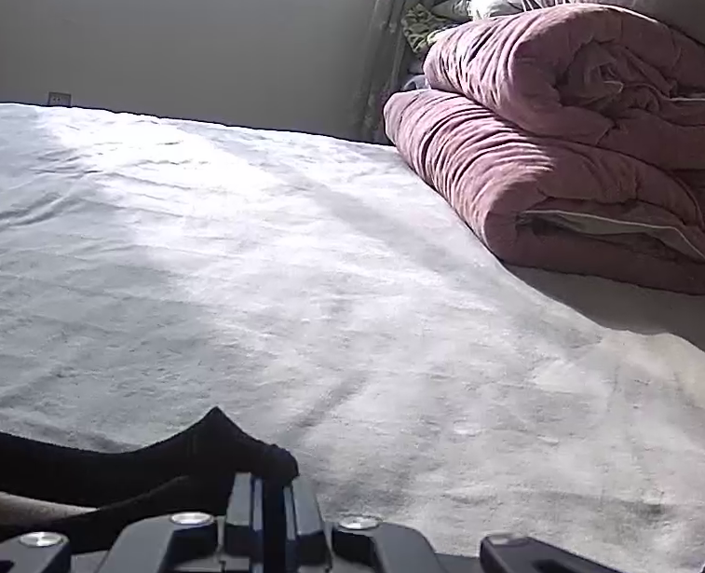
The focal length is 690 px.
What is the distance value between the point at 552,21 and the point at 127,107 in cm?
185.6

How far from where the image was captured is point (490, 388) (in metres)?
0.44

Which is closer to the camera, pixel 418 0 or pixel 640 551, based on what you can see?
pixel 640 551

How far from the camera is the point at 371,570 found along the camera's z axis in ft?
0.30

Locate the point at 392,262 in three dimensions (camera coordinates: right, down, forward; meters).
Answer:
(0.038, -0.023, 0.659)

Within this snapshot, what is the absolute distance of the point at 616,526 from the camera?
316 mm

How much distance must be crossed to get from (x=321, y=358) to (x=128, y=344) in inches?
4.75

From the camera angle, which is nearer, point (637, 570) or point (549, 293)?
point (637, 570)

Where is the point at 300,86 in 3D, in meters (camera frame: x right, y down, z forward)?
(-0.166, -0.679, 2.281)

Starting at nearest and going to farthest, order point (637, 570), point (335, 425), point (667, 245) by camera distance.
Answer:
point (637, 570), point (335, 425), point (667, 245)

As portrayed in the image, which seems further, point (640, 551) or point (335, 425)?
point (335, 425)

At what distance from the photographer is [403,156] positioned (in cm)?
114.9

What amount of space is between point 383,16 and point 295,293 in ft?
5.86

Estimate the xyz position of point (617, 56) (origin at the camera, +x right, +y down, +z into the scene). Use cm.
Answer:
(31.2, -26.6, 73.4)

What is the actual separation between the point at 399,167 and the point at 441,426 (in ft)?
2.69

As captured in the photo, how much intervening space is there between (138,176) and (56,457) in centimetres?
69.4

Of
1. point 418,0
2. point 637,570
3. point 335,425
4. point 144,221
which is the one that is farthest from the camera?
point 418,0

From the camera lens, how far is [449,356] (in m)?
0.47

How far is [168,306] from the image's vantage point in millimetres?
467

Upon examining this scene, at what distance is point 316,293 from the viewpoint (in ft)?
1.78

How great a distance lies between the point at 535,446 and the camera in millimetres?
377

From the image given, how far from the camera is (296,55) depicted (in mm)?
2250

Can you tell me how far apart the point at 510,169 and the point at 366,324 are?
0.33 m
